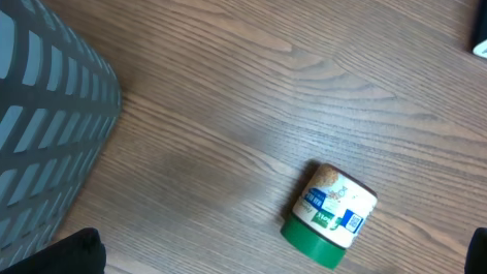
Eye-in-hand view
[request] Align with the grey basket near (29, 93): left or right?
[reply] left
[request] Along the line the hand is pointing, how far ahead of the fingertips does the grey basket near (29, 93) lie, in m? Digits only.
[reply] 0.074
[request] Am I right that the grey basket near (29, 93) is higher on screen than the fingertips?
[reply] yes
